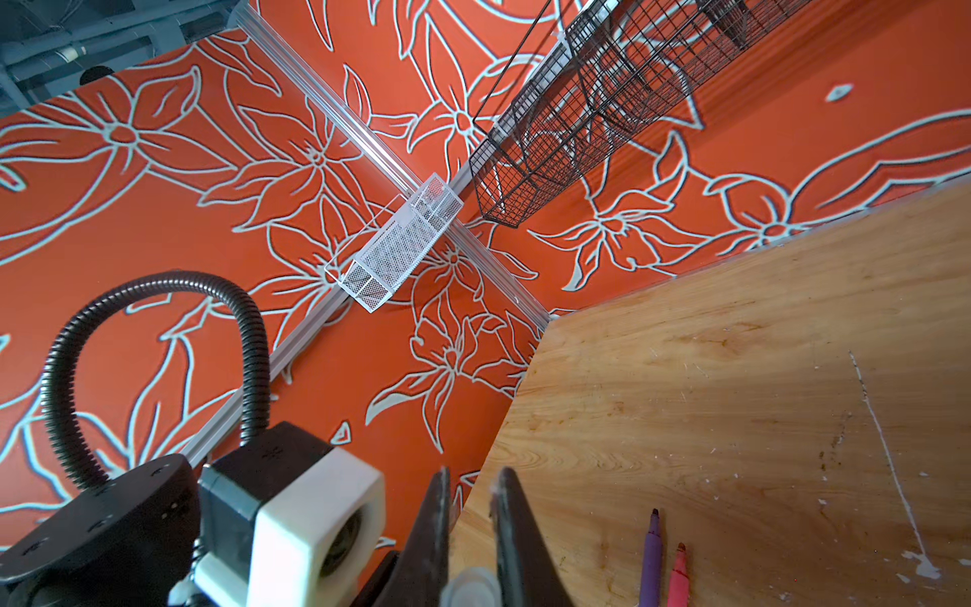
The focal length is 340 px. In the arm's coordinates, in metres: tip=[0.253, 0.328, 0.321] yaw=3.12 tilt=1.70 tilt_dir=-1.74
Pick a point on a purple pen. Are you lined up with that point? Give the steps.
Purple pen: pixel (652, 542)
Going straight down, the gripper lands at: (470, 487)
Error right in the image ≈ -0.056 m (measured parallel to the ground, though from here the point appears right of the landing spot)
Error up in the image ≈ 0.185 m (measured parallel to the ground, though from here the point appears below the landing spot)
Image right, in the arm's axes = (cos(yaw), sin(yaw)) = (cos(3.12), sin(3.12)) = (-1.000, 0.022)
Image up, in the arm's axes = (-sin(yaw), cos(yaw)) = (-0.022, -1.000)
Move = error right × image right + error up × image up = -0.056 × (-1.000, 0.022) + 0.185 × (-0.022, -1.000) = (0.052, -0.186) m
Target = tip + move = (0.253, 0.328) + (0.052, -0.186) = (0.305, 0.142) m
Length of the move = √(0.052² + (-0.186)²) = 0.193 m
Lined up (within 0.02 m)? 0.193 ≥ 0.02, so no
